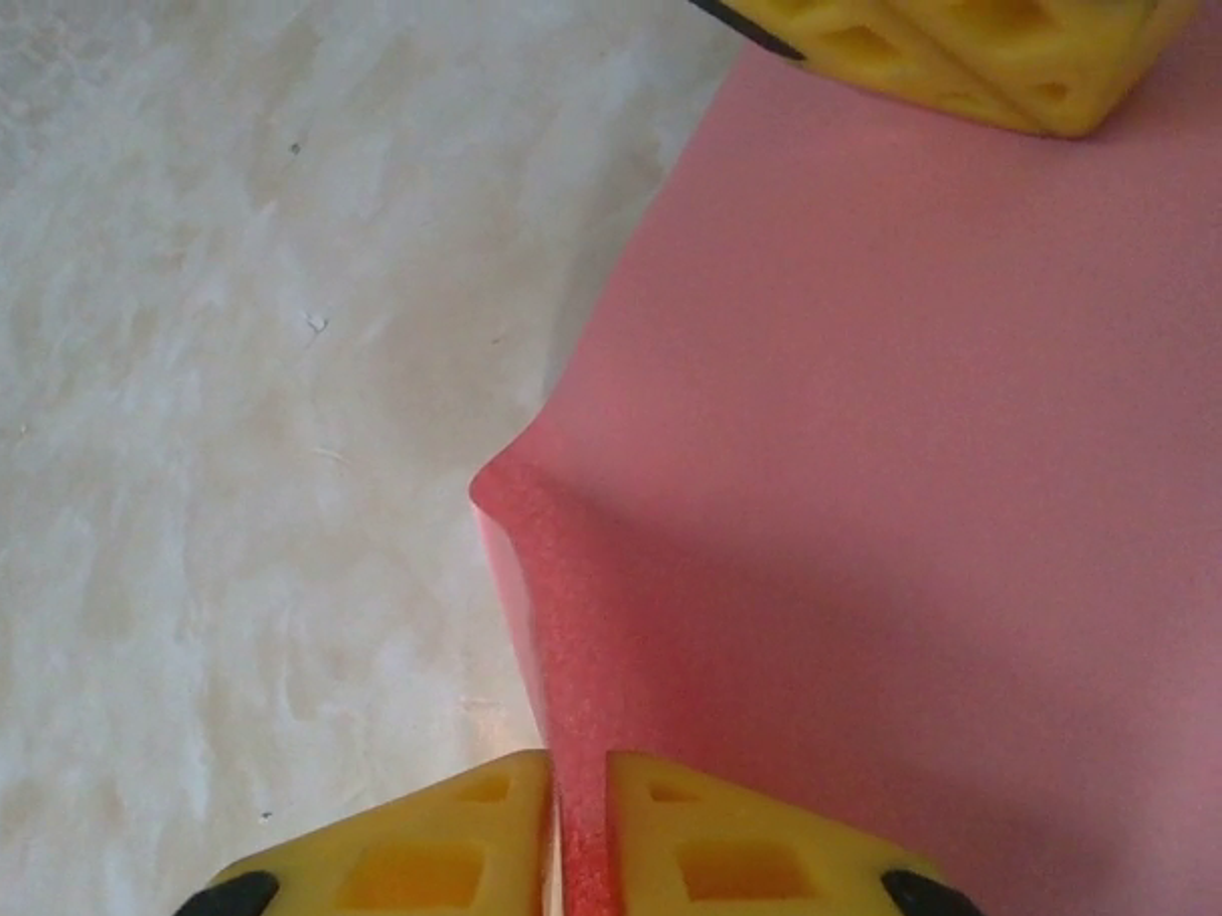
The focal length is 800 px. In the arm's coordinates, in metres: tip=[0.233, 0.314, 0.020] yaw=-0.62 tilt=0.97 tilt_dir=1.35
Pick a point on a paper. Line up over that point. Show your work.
Paper: pixel (900, 443)
Where the gripper would land: (595, 791)
Error right in the image ≈ 0.041 m
Error up in the image ≈ 0.039 m
Image right, in the arm's axes = (cos(yaw), sin(yaw)) = (cos(-0.62), sin(-0.62)) = (0.814, -0.581)
Image up, in the arm's axes = (-sin(yaw), cos(yaw)) = (0.581, 0.814)
Move = error right * image right + error up * image up = 0.041 * (0.814, -0.581) + 0.039 * (0.581, 0.814) = (0.056, 0.008) m
Goal = tip + move = (0.233, 0.314) + (0.056, 0.008) = (0.289, 0.322) m
Length of the move = sqrt(0.056^2 + 0.008^2) = 0.057 m
Already lined up (within 0.02 m)? 0.057 >= 0.02, so no
